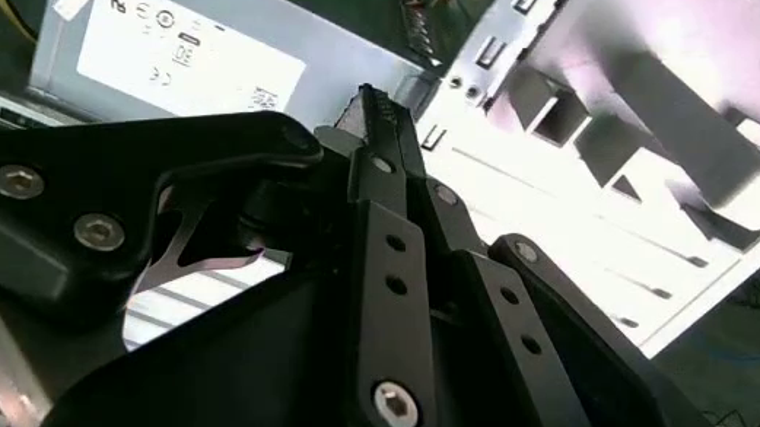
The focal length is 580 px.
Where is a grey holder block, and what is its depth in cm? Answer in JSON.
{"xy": [746, 187], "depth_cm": 25.0}
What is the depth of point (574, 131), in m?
0.351
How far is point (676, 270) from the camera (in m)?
0.466
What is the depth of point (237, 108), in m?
0.227
